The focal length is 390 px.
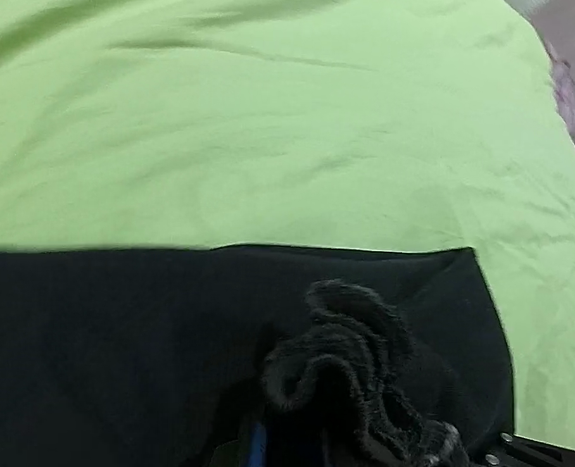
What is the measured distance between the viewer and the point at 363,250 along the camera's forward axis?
0.657ft

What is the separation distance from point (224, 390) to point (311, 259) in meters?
0.067

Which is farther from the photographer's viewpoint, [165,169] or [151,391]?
[165,169]

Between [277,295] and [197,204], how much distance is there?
0.055m

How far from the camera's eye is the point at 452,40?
40.0 cm

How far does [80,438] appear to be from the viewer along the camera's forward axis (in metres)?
0.101

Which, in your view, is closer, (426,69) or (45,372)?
(45,372)

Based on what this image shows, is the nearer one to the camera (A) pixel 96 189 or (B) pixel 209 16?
(A) pixel 96 189

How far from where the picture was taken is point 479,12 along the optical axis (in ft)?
1.649

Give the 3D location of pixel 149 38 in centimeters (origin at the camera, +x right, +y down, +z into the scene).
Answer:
(-7.3, -10.9, 18.3)

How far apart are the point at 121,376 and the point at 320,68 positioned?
0.224 meters

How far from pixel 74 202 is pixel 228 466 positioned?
0.390 ft

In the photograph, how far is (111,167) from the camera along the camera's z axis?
154mm

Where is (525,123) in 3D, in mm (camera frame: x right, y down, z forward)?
(324, -168, 452)

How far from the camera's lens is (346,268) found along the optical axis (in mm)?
173

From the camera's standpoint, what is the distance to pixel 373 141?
0.828ft

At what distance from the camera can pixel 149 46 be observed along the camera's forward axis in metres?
0.182

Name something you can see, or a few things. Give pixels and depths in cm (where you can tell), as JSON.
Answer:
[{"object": "green bedsheet", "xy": [175, 77], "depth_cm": 18.6}, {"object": "fabric", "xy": [352, 355]}, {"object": "pants", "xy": [61, 393], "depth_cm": 10.4}]
